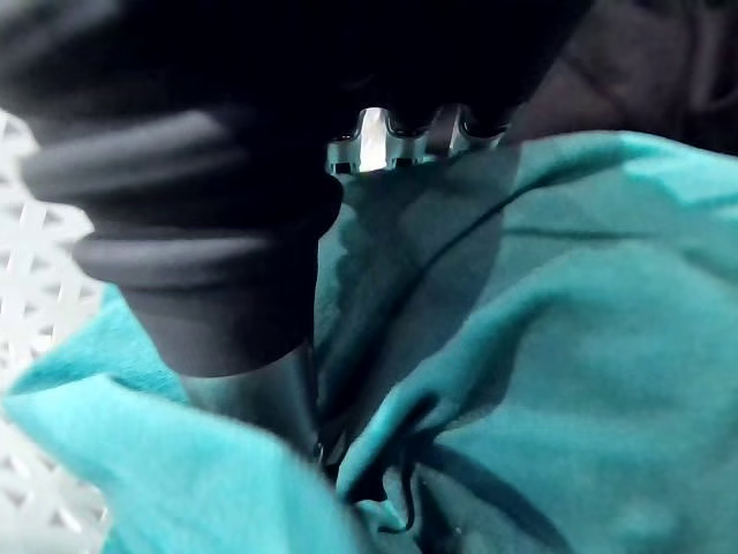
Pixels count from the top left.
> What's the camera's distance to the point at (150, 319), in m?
Depth: 0.058 meters.
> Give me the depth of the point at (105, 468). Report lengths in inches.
Approximately 3.1 inches.
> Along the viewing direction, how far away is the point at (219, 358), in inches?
That's 2.4 inches.
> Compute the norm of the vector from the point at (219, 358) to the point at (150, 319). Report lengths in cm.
Roughly 1.3 centimeters.
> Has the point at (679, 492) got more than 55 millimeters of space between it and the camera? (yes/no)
yes
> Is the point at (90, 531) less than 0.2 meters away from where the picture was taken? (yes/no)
yes
